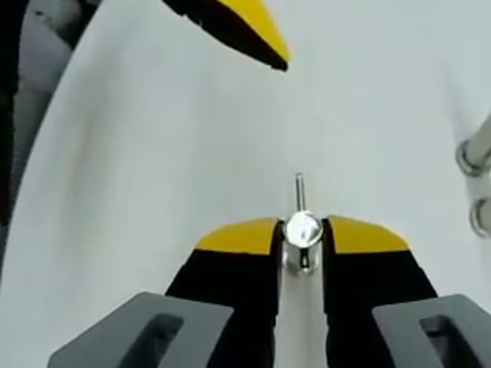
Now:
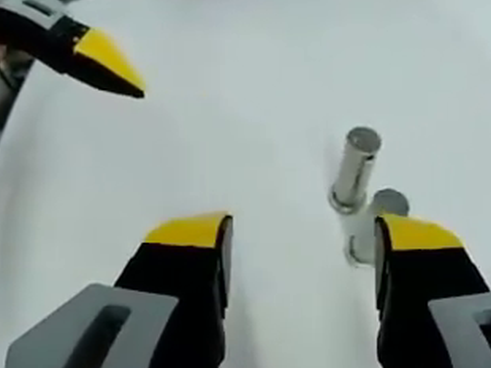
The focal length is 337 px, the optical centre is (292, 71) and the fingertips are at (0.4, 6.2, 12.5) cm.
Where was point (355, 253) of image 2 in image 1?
[481, 219]
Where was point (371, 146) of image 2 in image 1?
out of view
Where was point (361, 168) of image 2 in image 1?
out of view
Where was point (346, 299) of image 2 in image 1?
[465, 269]
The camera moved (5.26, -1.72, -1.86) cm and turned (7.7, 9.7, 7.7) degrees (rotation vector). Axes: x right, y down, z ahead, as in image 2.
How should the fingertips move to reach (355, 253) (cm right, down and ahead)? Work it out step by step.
Same point in image 1: (481, 219)
Lens distortion: too large to triangulate
Depth ≈ 17.3 cm
Right of the camera ≈ 3.7 cm
Down from the camera ≈ 10.6 cm
From the fingertips = (right, down, depth) - fingertips = (3.7, 10.6, 17.3) - (0.4, 6.2, 12.5) = (3.3, 4.4, 4.8) cm
Between the fingers? no
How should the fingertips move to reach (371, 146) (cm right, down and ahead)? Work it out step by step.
Same point in image 1: out of view, so can't triangulate
Depth ≈ 17.0 cm
Right of the camera ≈ 4.2 cm
Down from the camera ≈ 4.0 cm
From the fingertips = (right, down, depth) - fingertips = (4.2, 4.0, 17.0) - (0.4, 6.2, 12.5) = (3.8, -2.2, 4.5) cm
Between the fingers? no
